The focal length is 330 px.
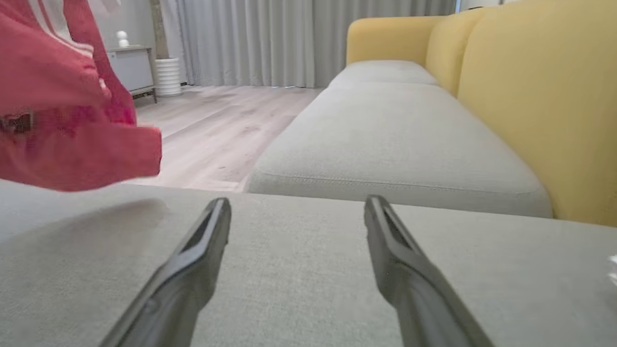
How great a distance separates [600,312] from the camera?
0.254m

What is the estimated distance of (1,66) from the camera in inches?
10.21

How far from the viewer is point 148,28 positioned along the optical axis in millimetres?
3191

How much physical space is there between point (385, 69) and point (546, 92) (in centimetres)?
133.9

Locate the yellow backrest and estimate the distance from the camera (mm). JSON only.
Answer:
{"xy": [589, 93], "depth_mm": 529}

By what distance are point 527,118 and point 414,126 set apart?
23.3 cm

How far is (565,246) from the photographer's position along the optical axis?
340 mm

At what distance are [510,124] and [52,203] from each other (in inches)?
36.99

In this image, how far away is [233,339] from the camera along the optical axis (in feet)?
0.734

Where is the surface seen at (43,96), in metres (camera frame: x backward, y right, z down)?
(-0.274, -0.230, -0.068)

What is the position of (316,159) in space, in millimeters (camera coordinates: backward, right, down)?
(-639, 15, -27)

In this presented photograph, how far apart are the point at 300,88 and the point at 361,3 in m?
1.004

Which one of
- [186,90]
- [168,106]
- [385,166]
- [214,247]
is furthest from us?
[186,90]

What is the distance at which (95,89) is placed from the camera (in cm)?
29.2

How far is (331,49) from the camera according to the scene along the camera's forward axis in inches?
136.14

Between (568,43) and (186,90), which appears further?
(186,90)

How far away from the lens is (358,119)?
2.812ft

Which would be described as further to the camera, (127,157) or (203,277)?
(127,157)
